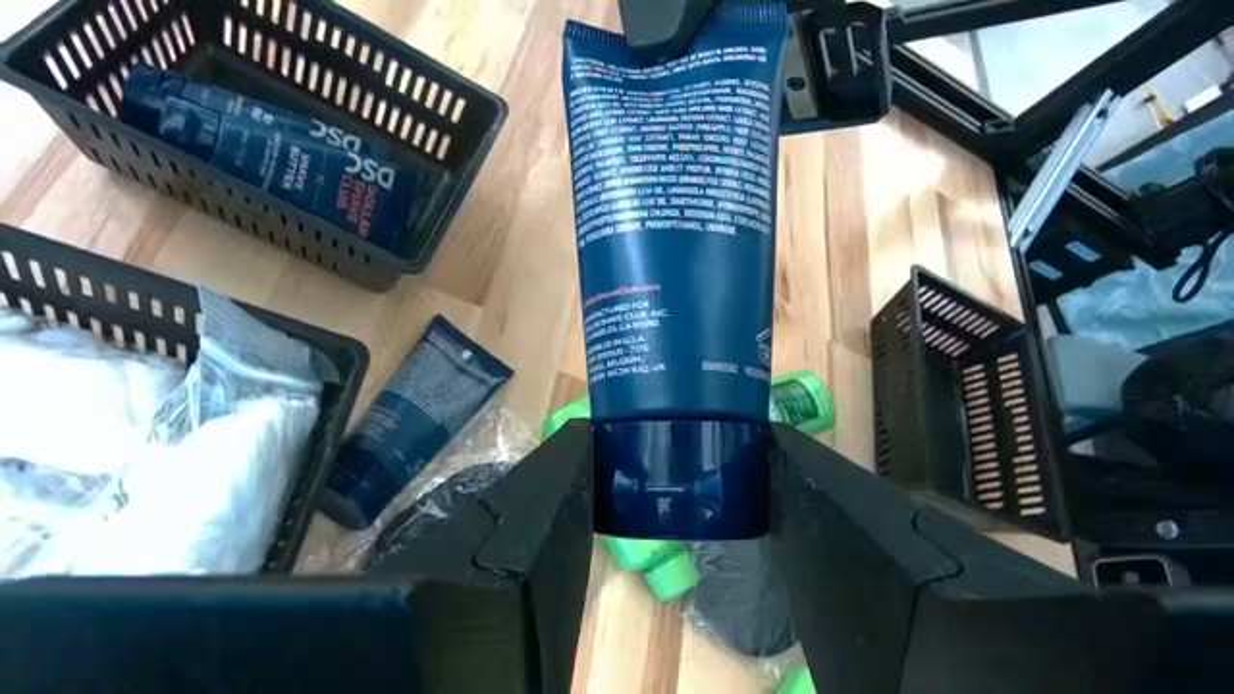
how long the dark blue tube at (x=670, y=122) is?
0.082 m
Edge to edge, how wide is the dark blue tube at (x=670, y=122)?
0.032 m
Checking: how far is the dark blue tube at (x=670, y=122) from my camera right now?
0.106 m
